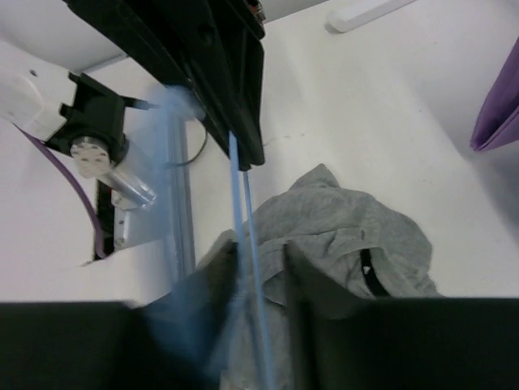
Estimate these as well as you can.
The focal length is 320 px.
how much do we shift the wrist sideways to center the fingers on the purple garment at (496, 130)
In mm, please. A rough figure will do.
Right 225 mm
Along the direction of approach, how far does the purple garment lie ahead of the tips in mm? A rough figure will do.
163 mm
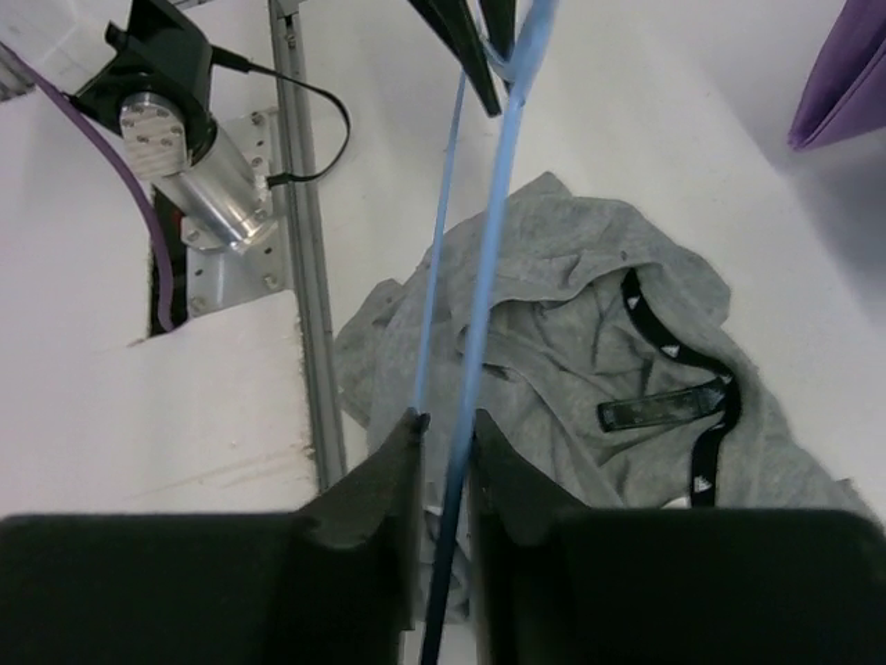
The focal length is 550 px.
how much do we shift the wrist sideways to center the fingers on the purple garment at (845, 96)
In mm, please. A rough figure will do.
Right 231 mm
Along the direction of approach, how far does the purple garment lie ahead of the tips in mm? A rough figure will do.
226 mm
